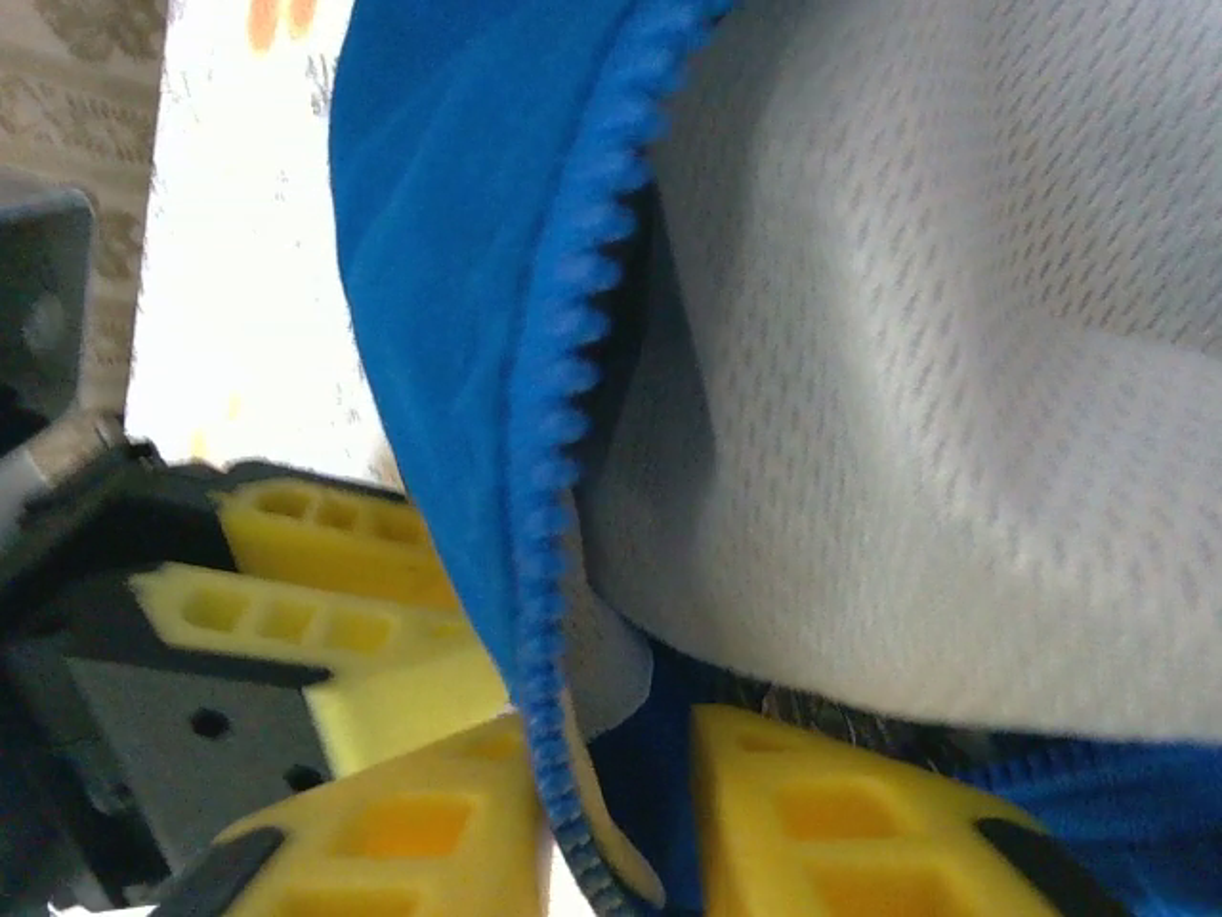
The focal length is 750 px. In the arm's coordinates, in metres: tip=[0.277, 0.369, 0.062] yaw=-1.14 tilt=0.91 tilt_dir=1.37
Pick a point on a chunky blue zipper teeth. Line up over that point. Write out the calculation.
Chunky blue zipper teeth: at (587, 218)
Where the gripper would land: (824, 674)
Error right in the image ≈ 0.028 m, ignoring height (the point only appears left of the landing spot because of the viewpoint)
Error up in the image ≈ 0.051 m
Image right, in the arm's axes = (cos(yaw), sin(yaw)) = (cos(-1.14), sin(-1.14)) = (0.418, -0.909)
Image up, in the arm's axes = (-sin(yaw), cos(yaw)) = (0.909, 0.418)
Move = error right × image right + error up × image up = 0.028 × (0.418, -0.909) + 0.051 × (0.909, 0.418) = (0.058, -0.004) m
New position = tip + move = (0.277, 0.369) + (0.058, -0.004) = (0.335, 0.365) m
Length of the move = √(0.058² + (-0.004)²) = 0.058 m
Lined up already (within 0.02 m)? 0.058 ≥ 0.02, so no
